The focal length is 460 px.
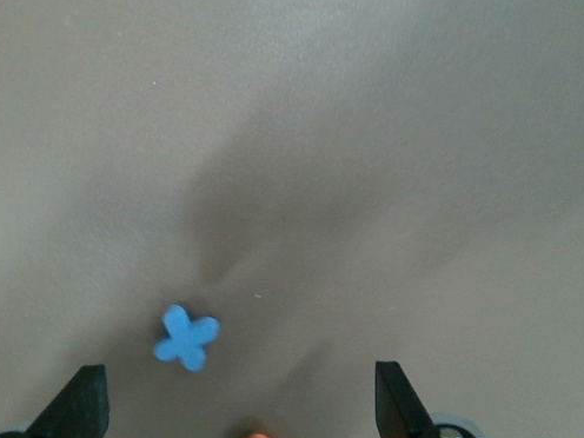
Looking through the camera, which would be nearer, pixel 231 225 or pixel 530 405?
pixel 231 225

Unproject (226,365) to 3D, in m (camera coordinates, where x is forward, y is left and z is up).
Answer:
(0.217, 0.031, -0.070)

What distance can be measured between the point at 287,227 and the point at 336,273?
0.100 ft

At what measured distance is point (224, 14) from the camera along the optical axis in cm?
18.1

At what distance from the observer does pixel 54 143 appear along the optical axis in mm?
190

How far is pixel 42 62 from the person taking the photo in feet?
0.60

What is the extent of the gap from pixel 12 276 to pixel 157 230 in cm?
7.2

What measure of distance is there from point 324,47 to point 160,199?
3.73 inches

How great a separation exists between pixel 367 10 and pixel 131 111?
0.11m

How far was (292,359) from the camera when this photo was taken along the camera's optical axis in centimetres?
21.7

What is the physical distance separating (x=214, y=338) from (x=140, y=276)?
0.04 meters

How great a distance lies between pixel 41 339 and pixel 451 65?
221 millimetres

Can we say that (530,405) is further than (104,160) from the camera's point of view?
Yes

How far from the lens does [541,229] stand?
206 mm

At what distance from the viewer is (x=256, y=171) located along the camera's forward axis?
0.20 metres

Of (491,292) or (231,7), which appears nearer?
(231,7)

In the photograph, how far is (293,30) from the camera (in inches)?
7.21

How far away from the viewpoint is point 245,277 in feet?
0.68

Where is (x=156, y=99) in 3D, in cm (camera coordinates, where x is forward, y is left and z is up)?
(18.7, 5.7, 5.0)

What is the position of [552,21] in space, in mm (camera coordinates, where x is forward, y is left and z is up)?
(186, -106, 80)

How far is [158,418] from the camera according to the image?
0.729 ft
